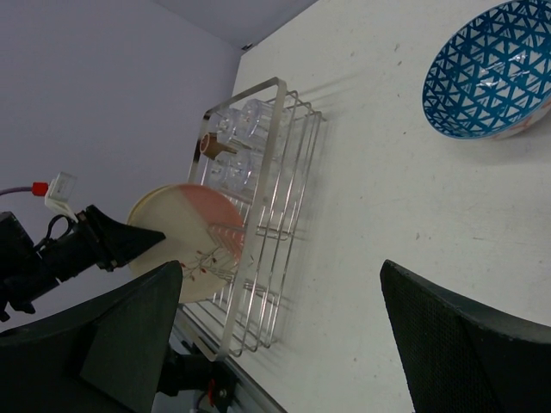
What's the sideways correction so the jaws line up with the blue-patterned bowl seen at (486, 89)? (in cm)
Right 19.3 centimeters

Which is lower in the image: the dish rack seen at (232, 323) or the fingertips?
The dish rack seen at (232, 323)

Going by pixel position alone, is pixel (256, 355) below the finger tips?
Yes

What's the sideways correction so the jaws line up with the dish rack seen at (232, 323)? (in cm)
Left 6.3 centimeters

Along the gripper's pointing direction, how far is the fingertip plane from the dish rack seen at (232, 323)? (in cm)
Around 8.7 centimeters

